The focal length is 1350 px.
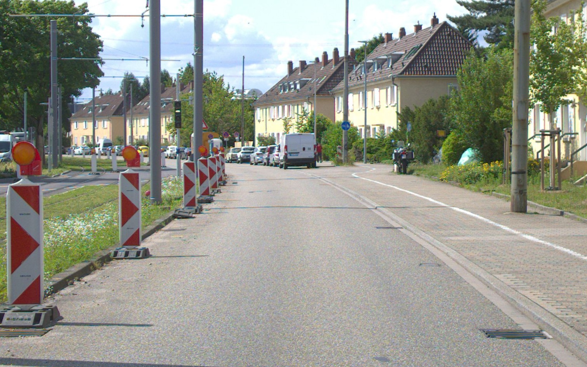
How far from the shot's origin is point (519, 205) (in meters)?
29.5

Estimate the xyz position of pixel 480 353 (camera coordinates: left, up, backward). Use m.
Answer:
(-1.34, -1.21, -9.64)

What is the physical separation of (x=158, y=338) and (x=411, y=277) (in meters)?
5.13

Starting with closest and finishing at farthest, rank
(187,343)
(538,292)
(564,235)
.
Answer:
1. (187,343)
2. (538,292)
3. (564,235)

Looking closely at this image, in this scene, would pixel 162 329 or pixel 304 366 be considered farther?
pixel 162 329

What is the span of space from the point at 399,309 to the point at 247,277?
10.0 ft

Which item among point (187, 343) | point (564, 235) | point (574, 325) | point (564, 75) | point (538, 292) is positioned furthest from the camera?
point (564, 75)

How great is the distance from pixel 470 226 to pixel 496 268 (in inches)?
315

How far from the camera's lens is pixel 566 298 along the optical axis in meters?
12.6

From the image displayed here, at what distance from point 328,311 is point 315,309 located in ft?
0.62

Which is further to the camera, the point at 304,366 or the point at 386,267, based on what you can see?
the point at 386,267

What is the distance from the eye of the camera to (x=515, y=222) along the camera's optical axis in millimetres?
24107

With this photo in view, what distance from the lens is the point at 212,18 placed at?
60.6 m

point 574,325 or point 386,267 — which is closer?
point 574,325

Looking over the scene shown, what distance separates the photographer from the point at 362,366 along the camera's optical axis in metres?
8.85

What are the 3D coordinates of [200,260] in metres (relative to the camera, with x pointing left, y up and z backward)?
(1.18, -0.97, -17.09)

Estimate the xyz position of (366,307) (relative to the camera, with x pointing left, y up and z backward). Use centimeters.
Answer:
(-66, -111, -1217)

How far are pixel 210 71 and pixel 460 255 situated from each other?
44019 mm

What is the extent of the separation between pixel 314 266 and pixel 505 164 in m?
29.1

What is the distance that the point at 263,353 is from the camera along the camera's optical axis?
30.6ft

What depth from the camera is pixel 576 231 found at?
21489 millimetres

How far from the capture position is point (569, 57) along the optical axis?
3391 centimetres

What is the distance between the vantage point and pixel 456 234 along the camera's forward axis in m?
21.2
